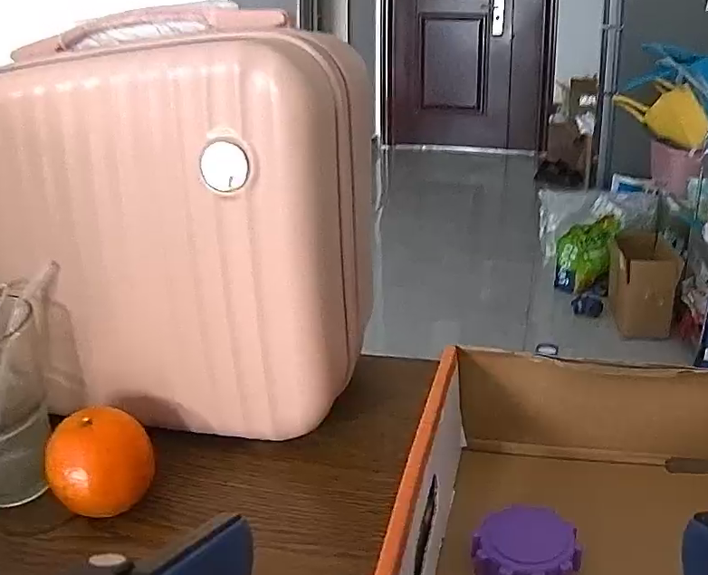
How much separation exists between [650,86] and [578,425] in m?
2.463

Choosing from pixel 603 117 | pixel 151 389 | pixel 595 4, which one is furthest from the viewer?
pixel 595 4

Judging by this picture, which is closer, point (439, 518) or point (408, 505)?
point (408, 505)

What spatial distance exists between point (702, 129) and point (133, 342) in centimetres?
226.6

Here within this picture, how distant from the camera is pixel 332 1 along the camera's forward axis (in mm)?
3687

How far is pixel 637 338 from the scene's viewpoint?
2043mm

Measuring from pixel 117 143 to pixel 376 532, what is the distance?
24.0 cm

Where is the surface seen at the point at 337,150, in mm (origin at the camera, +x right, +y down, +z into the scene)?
(-10, -72, 355)

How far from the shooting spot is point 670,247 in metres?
2.061

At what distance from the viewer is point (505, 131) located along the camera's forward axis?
4466mm

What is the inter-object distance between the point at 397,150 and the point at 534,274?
7.284 feet

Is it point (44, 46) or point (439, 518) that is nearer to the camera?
point (439, 518)

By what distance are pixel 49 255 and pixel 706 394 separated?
1.263 ft

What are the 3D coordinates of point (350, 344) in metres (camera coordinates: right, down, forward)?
(-0.002, 0.034, 0.406)

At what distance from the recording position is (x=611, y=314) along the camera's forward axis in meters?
2.231

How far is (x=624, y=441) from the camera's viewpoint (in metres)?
0.363

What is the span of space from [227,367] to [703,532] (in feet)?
0.969

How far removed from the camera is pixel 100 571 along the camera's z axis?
0.092 meters

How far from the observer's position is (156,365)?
0.385 metres

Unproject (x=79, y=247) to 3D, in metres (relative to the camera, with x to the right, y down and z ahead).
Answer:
(-0.157, -0.025, 0.363)

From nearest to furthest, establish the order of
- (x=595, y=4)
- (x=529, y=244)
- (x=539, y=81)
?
(x=529, y=244) → (x=595, y=4) → (x=539, y=81)

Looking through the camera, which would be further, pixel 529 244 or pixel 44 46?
pixel 529 244

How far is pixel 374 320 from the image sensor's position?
2343 millimetres
